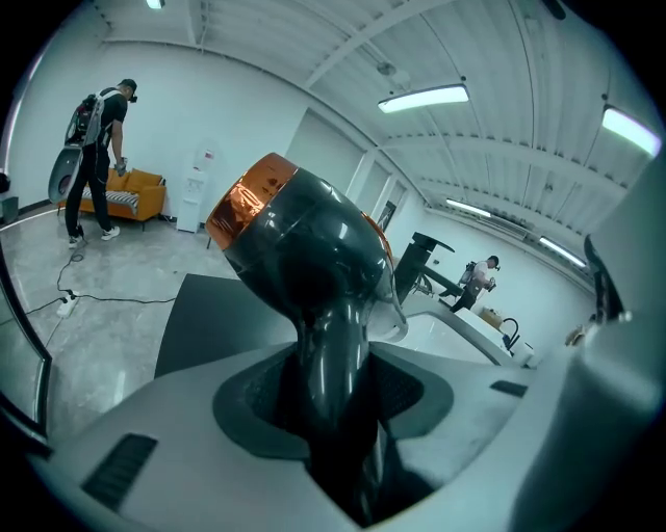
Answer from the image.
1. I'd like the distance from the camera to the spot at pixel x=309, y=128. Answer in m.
2.257 m
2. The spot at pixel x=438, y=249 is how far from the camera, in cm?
442.8 cm
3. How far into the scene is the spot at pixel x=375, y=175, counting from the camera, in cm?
344.1 cm
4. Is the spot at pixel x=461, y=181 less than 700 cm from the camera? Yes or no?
Yes
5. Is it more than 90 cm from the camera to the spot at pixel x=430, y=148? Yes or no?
Yes
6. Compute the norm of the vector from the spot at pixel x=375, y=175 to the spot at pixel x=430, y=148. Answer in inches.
56.3 in
